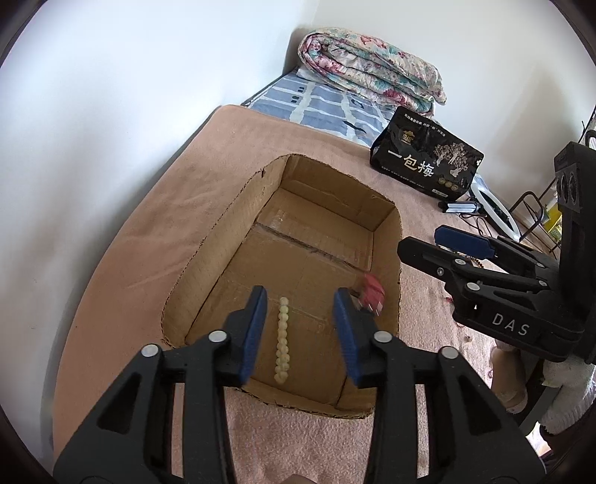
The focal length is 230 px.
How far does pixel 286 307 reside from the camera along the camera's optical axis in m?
0.22

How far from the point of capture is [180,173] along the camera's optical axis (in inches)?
11.79

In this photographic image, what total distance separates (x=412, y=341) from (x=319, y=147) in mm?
383

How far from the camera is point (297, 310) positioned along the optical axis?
22.1 cm

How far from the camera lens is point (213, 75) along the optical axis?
34.1cm

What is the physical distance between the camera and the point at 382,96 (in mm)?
897

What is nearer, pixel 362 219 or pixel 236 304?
pixel 236 304

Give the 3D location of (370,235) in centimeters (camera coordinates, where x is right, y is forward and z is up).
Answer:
(10.3, 31.8, -0.1)

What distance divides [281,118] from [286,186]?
245 millimetres

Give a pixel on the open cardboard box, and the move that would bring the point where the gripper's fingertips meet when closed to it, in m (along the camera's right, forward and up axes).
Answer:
(223, 238), offset (-0.069, 0.075, 0.031)

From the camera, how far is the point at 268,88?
691mm

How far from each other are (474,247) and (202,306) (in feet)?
0.81

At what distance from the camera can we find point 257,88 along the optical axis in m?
0.64

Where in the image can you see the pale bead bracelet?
(282,340)

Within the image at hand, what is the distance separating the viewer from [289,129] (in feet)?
1.48

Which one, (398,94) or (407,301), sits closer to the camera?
(407,301)

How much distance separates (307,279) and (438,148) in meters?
0.38

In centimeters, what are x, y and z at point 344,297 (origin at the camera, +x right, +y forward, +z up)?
(2.2, 10.6, -3.0)

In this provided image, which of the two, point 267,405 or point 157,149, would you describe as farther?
point 157,149
